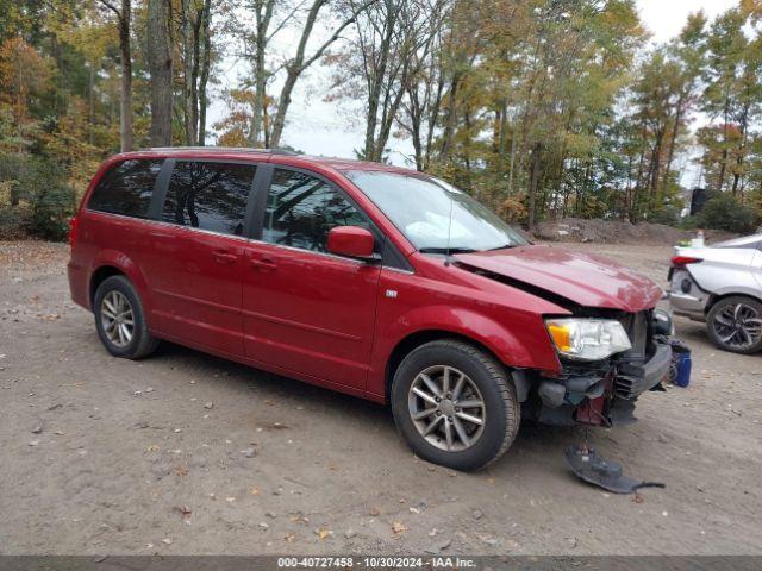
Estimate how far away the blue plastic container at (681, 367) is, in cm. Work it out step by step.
Edges: (681, 341), (680, 388)
Real span ≈ 36.5 cm
Apparent span = √((681 - 680)² + (388 - 341)²) = 47 px
Focal length ≈ 610 px
Distance = focal length · real span / apparent span = 610 · 36.5 / 47 = 473.7 cm
